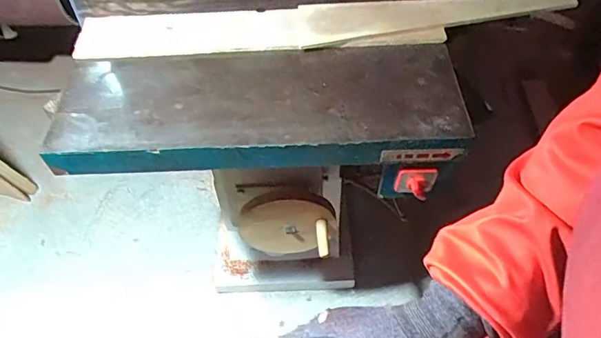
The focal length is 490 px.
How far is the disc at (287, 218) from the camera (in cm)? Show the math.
Endpoints: (237, 222), (337, 222)
True span ≈ 19.9 cm
Span in pixels = 337 - 237 = 100 px
Distance = focal length · true span / span in pixels = 490 · 19.9 / 100 = 97.5 cm
